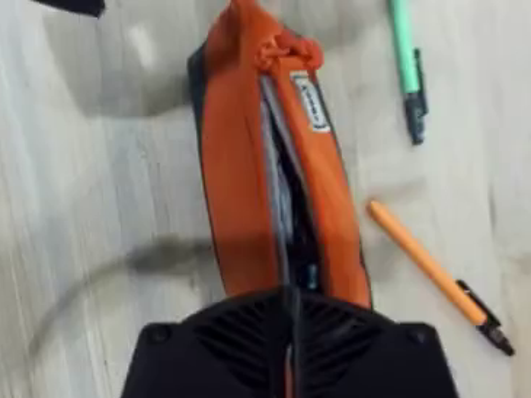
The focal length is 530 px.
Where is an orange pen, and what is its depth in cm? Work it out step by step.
Pixel: (438, 283)
Endpoints: (372, 201), (514, 353)
Size in pixels = sqrt((514 - 372)^2 + (353 - 201)^2) = 208 px
Real size: about 14.6 cm
Depth = focal length * real size / size in pixels = 530 * 14.6 / 208 = 37.2 cm
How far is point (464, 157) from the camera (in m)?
0.364
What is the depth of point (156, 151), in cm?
34.1
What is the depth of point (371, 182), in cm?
35.8
